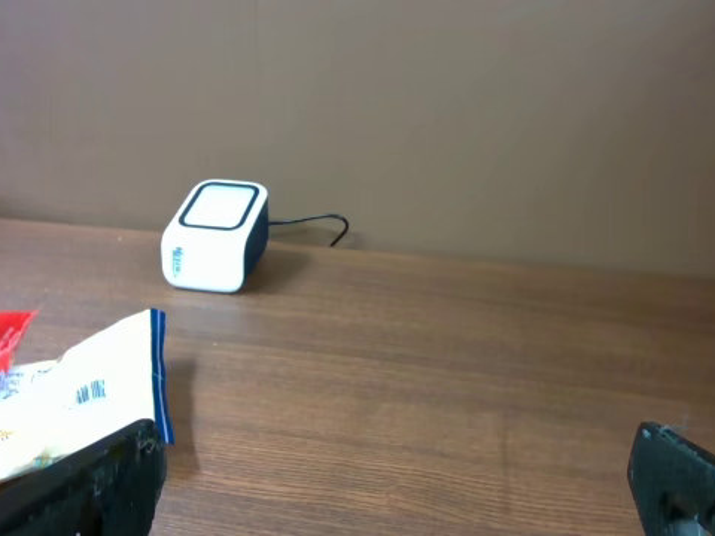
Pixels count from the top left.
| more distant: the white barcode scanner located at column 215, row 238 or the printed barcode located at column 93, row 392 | the white barcode scanner |
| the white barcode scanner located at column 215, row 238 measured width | 4.1 inches |
